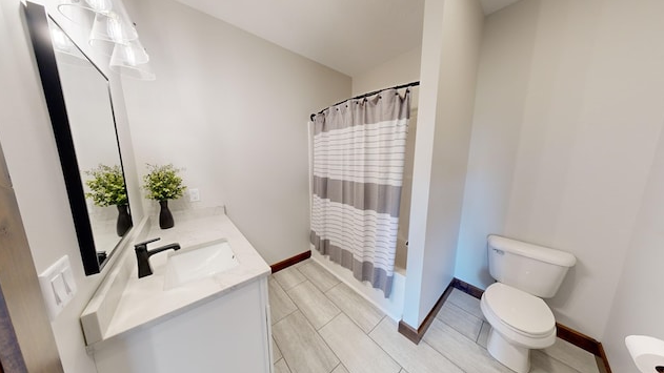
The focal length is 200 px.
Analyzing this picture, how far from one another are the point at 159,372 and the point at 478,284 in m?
2.29

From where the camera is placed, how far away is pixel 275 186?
2.10 meters

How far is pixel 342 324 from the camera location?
157 centimetres

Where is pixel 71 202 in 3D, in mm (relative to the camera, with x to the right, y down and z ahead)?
(-773, 47, 588)

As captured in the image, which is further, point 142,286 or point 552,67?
point 552,67

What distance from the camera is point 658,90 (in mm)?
1072

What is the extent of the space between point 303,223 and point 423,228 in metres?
1.46

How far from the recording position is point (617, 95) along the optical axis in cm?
117

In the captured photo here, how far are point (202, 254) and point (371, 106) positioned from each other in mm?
1562

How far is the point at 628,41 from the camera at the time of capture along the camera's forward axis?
112 centimetres

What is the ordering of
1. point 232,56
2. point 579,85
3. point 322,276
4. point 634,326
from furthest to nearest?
point 322,276, point 232,56, point 579,85, point 634,326

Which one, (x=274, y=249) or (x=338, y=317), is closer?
(x=338, y=317)

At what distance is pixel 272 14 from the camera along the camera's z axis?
1542 mm

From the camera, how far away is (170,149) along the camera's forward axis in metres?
1.53

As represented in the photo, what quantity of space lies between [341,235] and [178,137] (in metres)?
1.61

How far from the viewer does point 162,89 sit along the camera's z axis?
57.0 inches

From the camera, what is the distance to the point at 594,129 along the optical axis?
1.25 m

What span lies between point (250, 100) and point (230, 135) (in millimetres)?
380

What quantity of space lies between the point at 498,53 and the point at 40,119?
2.47 m

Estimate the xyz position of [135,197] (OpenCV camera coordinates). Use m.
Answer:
(-1.29, 0.07, 1.30)

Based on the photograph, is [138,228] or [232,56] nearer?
[138,228]

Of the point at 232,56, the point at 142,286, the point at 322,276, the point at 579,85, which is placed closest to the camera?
the point at 142,286

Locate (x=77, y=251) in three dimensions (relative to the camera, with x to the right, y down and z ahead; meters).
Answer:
(-0.77, 0.20, 0.60)
